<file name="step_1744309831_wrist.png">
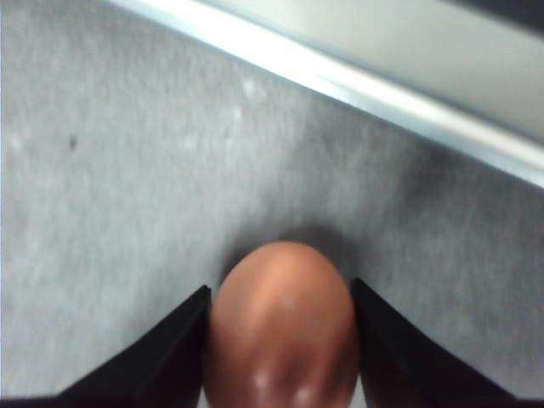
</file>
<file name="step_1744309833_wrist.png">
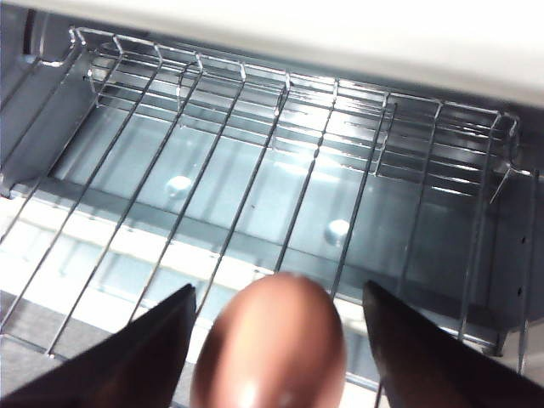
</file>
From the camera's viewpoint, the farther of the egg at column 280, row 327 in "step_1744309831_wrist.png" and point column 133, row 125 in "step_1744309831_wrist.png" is point column 133, row 125 in "step_1744309831_wrist.png".
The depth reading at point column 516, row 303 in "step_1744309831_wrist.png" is 5.0 inches.
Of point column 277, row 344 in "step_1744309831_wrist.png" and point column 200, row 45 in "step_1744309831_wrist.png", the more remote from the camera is point column 200, row 45 in "step_1744309831_wrist.png".
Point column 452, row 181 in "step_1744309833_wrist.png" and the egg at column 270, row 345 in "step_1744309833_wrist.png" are 6.8 inches apart.
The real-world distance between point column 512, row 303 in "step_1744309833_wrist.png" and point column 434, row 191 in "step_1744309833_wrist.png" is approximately 2.9 inches.
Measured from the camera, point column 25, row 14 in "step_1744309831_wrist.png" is 5.7 inches away.
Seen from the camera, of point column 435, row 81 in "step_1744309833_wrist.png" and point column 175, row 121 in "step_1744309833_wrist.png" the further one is point column 175, row 121 in "step_1744309833_wrist.png".
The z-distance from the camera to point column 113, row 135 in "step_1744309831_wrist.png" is 5.4 inches.
